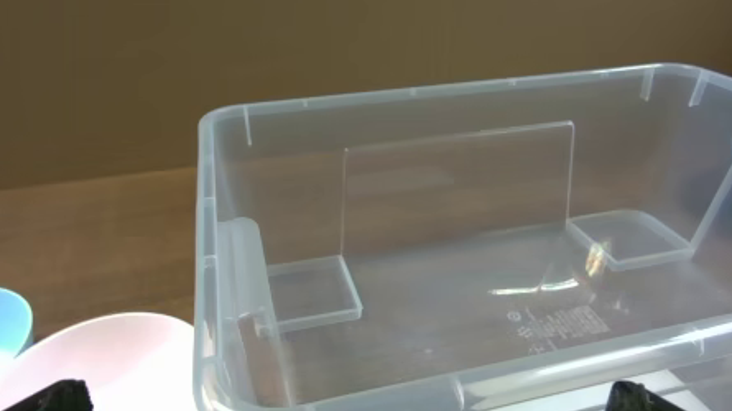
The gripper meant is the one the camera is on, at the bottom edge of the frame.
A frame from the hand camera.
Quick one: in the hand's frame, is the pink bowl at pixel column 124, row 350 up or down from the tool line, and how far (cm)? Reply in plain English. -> The up/down offset of the pink bowl at pixel column 124, row 350 from the tool axis, in gripper coordinates, is 13.4 cm down.
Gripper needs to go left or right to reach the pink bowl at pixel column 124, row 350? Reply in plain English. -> To bring the tool in line with the pink bowl at pixel column 124, row 350, nudge it left.
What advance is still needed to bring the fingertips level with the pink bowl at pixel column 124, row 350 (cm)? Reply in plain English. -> Projected onto the approach axis, the distance from the fingertips to the pink bowl at pixel column 124, row 350 comes to 17.4 cm.
